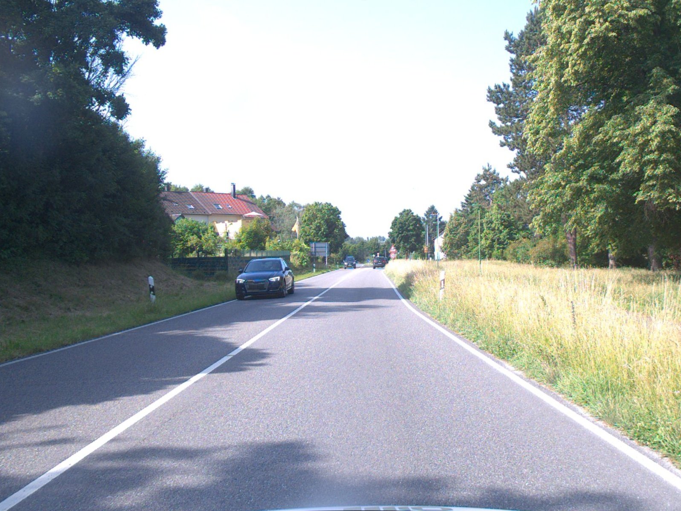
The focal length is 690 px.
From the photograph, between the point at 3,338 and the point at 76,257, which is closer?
the point at 3,338

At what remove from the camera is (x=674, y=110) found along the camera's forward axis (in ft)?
79.9

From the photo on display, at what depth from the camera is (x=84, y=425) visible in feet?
20.7

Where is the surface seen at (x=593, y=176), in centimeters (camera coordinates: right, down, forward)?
(1094, -322, 2931)

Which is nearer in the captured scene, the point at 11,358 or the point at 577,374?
the point at 577,374

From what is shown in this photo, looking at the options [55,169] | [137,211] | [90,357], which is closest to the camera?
[90,357]

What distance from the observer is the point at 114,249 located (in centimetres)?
2978

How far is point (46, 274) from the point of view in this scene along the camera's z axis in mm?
22315

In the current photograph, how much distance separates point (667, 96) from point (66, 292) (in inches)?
898

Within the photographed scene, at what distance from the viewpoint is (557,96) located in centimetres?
2785

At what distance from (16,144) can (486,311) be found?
18.1 metres

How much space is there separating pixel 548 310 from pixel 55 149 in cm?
2018

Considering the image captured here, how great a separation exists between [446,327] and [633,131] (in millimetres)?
15664

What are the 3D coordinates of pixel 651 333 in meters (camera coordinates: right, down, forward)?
(3.32, 0.79, 7.24)

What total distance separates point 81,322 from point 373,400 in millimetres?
12047

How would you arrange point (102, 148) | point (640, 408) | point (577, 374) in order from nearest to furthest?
1. point (640, 408)
2. point (577, 374)
3. point (102, 148)

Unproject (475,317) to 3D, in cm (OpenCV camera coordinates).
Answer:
(271, 119, 1377)

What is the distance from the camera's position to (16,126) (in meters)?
22.9

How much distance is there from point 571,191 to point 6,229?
21211mm

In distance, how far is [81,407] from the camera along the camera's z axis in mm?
7240

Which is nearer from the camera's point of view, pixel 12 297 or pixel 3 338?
pixel 3 338

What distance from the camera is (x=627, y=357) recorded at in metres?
7.48

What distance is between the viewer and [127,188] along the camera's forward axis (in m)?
28.1
